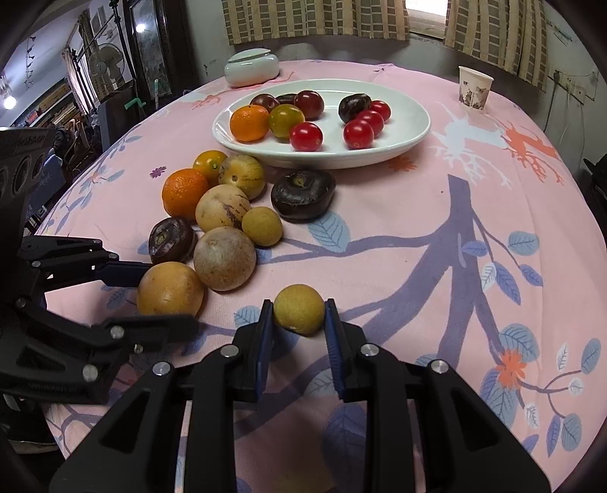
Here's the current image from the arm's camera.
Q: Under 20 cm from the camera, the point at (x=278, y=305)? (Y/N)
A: Y
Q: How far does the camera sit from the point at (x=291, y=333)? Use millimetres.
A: roughly 124 mm
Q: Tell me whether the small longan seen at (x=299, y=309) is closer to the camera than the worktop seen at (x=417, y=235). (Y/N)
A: Y
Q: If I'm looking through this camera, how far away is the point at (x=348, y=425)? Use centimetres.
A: roughly 8.9 cm
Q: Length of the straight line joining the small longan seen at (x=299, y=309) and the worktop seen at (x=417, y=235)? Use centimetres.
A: roughly 10.4 cm
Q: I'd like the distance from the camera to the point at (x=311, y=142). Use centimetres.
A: roughly 19.5 cm
